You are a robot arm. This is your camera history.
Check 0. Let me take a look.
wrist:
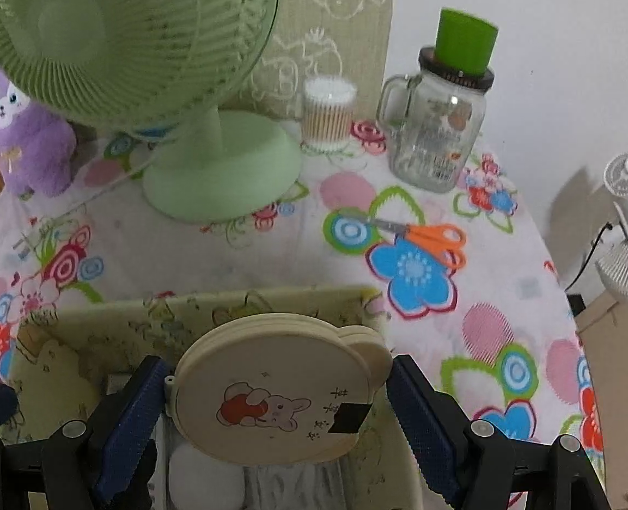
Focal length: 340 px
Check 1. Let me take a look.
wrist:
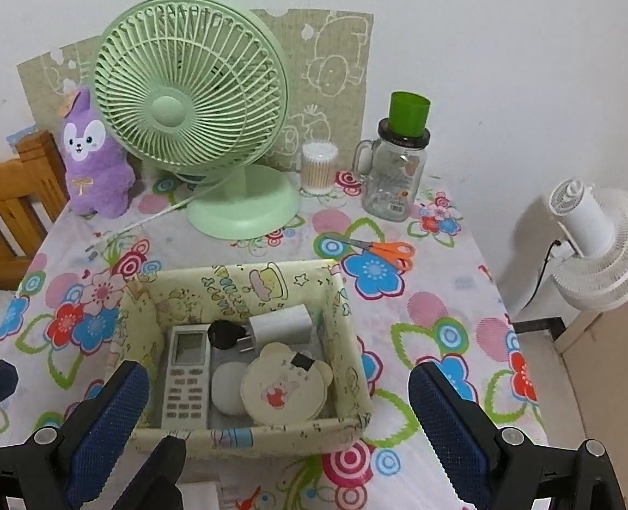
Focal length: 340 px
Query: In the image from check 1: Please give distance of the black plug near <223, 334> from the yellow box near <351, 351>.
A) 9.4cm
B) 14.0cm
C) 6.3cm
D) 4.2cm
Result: B
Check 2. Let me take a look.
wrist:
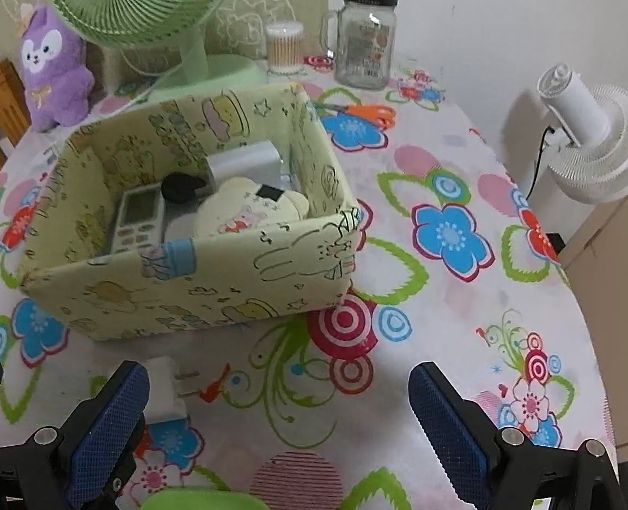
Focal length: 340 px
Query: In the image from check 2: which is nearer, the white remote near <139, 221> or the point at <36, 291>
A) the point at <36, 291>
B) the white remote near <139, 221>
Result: A
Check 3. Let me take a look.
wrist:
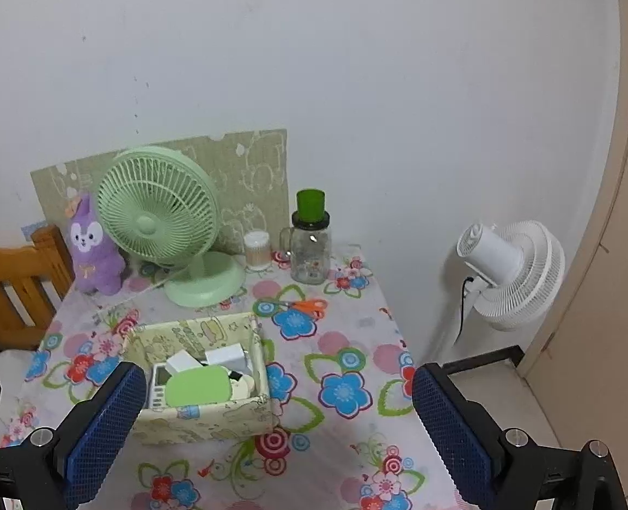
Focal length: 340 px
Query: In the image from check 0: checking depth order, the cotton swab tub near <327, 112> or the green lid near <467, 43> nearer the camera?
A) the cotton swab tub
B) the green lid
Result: B
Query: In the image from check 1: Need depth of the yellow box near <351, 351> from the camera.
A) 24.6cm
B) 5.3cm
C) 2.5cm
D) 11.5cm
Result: A
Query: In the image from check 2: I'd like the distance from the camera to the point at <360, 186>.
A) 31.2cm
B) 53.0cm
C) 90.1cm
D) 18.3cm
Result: A
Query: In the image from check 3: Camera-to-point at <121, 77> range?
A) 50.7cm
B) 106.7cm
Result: A
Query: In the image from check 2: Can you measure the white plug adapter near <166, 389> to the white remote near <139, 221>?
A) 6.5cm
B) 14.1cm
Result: B
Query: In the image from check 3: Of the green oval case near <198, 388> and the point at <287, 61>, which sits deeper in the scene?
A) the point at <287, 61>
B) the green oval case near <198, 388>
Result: A
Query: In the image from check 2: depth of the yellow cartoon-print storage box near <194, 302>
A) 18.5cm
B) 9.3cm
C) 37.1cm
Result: A
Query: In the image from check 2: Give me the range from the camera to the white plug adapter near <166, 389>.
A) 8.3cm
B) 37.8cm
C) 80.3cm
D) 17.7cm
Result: D
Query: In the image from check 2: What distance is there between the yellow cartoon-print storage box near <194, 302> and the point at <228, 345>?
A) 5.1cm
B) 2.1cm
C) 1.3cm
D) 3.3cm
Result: A
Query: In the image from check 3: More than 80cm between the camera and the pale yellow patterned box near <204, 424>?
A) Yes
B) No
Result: B
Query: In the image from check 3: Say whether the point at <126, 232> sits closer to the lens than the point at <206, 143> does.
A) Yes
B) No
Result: A
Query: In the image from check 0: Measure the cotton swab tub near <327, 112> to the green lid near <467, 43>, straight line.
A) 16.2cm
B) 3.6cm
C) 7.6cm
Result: A
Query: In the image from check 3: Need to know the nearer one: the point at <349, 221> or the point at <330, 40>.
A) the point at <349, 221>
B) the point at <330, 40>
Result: B
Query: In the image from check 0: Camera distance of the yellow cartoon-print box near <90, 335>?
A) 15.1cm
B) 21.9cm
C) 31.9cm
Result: A
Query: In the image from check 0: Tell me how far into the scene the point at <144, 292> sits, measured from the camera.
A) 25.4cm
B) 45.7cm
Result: A
